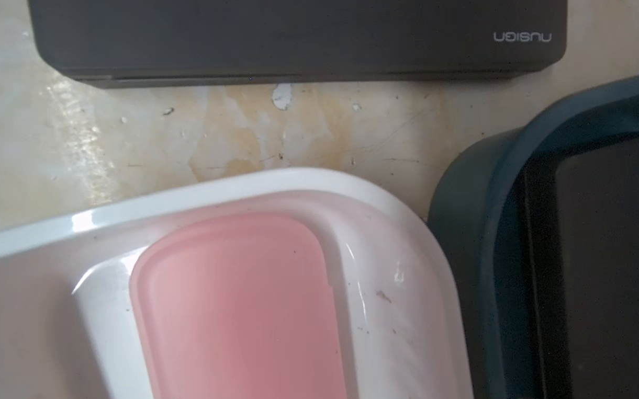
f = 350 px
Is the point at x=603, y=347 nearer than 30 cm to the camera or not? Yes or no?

Yes.

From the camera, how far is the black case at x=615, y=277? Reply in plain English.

I'd say 15.6 cm.

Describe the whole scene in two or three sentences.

A glossy white tray holding a pink, rounded, translucent item sits on a worn, marbled beige surface. To its right is a dark blue tub with a black rectangular item inside. A dark object with light lettering lies along the top of the view.

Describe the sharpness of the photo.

Slightly soft and blurry.

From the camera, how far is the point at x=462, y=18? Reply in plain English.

14.0 cm from the camera.

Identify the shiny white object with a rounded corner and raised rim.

It is a white tray.

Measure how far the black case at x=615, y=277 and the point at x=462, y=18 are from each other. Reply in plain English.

I get 13.2 cm.

